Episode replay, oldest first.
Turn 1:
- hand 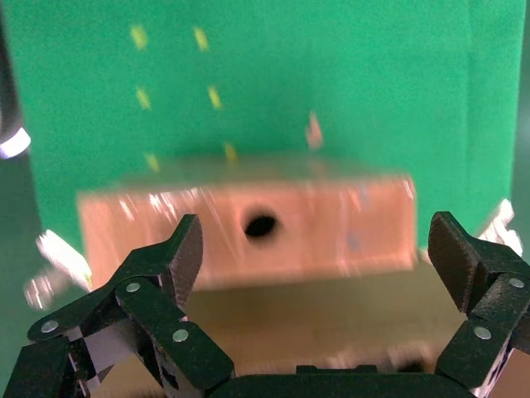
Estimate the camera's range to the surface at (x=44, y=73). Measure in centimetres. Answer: 38.4 cm
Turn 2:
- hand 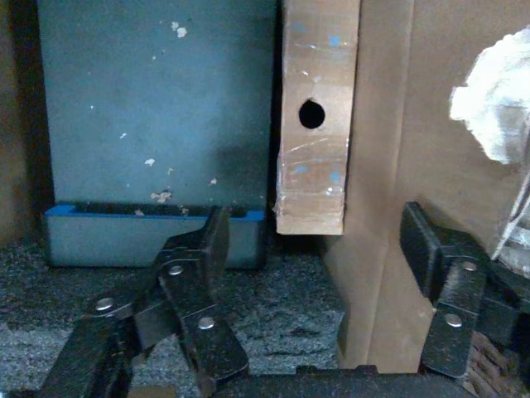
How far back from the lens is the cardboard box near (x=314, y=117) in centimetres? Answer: 21.9 cm
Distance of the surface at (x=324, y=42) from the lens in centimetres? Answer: 20.5 cm
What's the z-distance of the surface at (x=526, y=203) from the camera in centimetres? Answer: 10.2 cm
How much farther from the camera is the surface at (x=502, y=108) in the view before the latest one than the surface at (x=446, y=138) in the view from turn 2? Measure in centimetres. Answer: 26.5 cm
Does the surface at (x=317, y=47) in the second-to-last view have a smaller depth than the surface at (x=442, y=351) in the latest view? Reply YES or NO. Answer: NO
